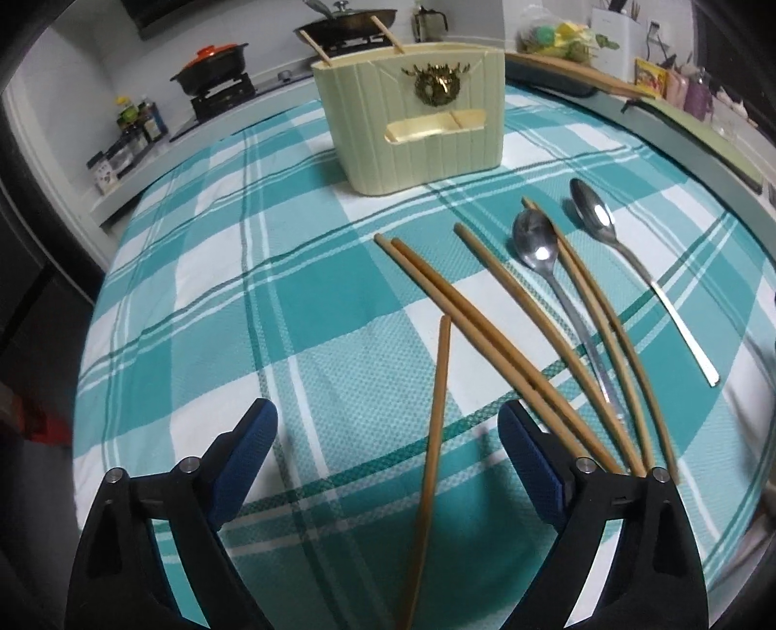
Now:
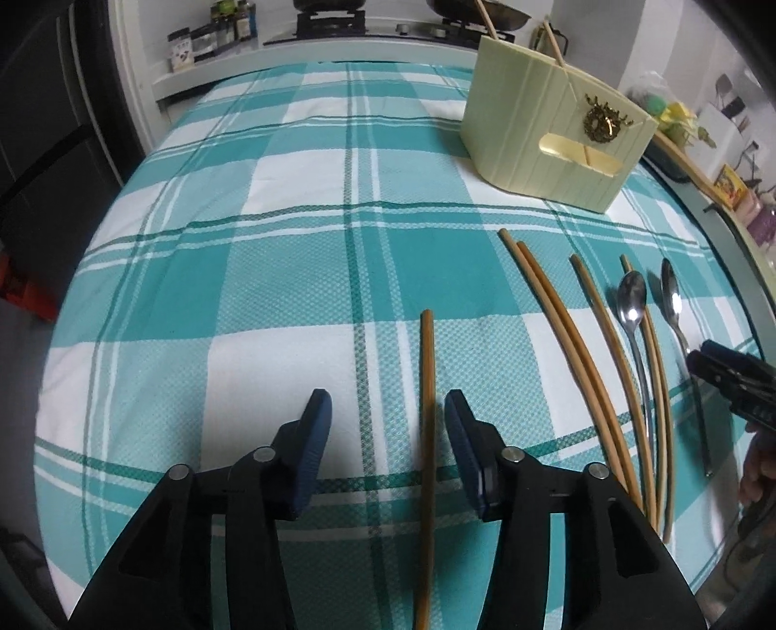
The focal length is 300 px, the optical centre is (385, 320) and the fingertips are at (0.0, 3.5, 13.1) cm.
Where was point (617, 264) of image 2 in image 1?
[520, 210]
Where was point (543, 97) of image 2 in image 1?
[363, 95]
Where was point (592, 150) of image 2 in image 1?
[454, 113]
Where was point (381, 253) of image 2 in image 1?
[271, 304]
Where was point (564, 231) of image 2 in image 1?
[448, 205]
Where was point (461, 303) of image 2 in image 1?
[343, 320]
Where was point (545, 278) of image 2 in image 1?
[422, 262]
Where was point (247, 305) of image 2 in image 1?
[188, 381]
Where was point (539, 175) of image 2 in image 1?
[404, 165]
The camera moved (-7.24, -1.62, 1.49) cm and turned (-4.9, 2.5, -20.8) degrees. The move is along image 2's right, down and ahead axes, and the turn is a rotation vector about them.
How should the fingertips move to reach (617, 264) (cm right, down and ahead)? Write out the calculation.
Match in image 1: (520, 210)
Lens distortion: too large to triangulate
Depth ≈ 19.9 cm
Right of the camera ≈ 20.1 cm
Down from the camera ≈ -4.9 cm
Offset = (right, down, depth) - fingertips = (20.1, -4.9, 19.9) - (0.0, 3.5, 13.1) = (20.1, -8.4, 6.8) cm
Between the fingers? no
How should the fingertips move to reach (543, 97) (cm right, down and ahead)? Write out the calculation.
Match in image 1: (363, 95)
Lens distortion: too large to triangulate
Depth ≈ 14.5 cm
Right of the camera ≈ 11.2 cm
Down from the camera ≈ -15.8 cm
Offset = (right, down, depth) - fingertips = (11.2, -15.8, 14.5) - (0.0, 3.5, 13.1) = (11.2, -19.3, 1.4) cm
Between the fingers? no
